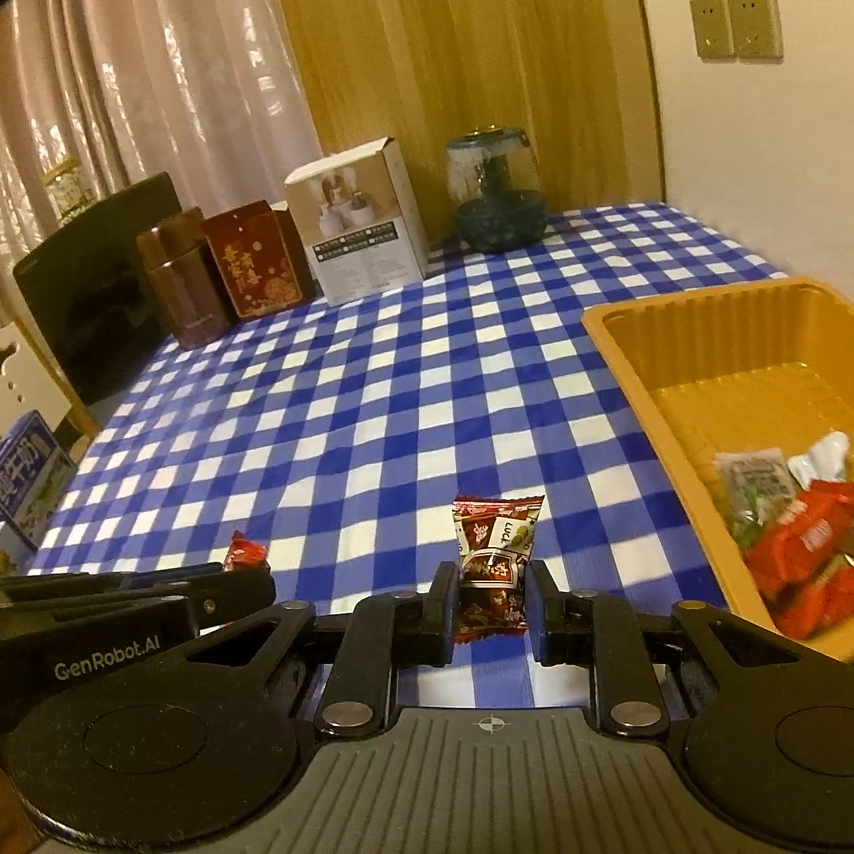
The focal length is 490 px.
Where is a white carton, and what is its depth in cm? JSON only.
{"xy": [351, 203], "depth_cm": 52.6}
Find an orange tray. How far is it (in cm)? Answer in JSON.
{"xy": [778, 362], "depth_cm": 34.8}
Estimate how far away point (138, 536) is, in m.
0.35
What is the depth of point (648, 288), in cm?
48.5
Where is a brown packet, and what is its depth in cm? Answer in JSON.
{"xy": [497, 532], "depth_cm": 14.8}
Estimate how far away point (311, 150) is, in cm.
124.1
